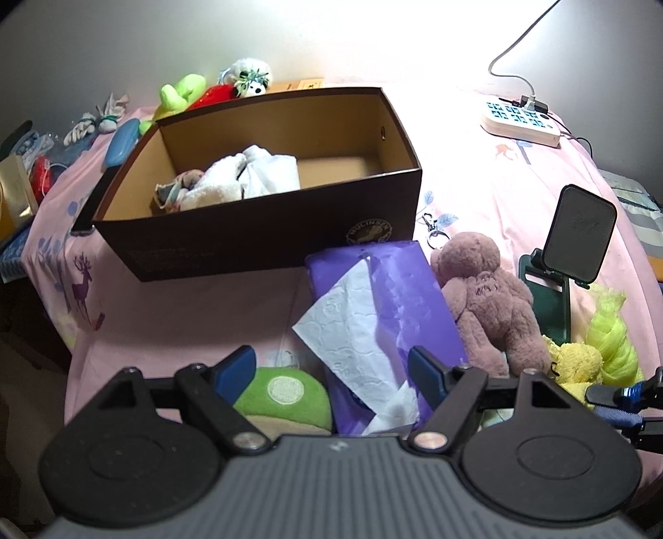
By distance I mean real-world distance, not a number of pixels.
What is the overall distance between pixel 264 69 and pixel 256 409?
0.656 metres

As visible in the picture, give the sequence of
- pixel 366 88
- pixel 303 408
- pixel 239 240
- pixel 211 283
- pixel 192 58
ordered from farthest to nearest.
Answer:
pixel 192 58 → pixel 366 88 → pixel 211 283 → pixel 239 240 → pixel 303 408

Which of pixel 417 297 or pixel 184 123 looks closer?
pixel 417 297

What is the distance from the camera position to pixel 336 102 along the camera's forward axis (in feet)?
1.186

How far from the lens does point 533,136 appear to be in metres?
0.453

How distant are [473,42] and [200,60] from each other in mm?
625

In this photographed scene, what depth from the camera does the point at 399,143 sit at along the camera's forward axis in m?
0.298

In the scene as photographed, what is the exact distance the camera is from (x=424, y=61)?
546 millimetres

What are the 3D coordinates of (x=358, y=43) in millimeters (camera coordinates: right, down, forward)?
(33, -499, 525)

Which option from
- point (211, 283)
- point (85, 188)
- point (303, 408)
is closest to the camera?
point (303, 408)

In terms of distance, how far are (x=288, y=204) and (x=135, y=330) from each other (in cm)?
22.4

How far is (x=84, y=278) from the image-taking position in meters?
0.373

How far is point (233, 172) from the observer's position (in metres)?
0.358

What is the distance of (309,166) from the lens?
419 millimetres

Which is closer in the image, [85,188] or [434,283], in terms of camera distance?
[434,283]

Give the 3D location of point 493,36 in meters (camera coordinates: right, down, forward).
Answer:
(0.330, -0.524, 0.462)

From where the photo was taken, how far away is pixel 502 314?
9.09 inches

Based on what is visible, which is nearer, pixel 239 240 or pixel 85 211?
pixel 239 240

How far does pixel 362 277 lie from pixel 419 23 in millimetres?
601

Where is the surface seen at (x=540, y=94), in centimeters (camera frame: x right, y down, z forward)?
(48.9, -44.8, 54.7)

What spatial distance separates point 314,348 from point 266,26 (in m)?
0.670

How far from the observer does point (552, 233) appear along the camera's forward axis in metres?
0.232

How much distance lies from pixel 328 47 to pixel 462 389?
70.1cm
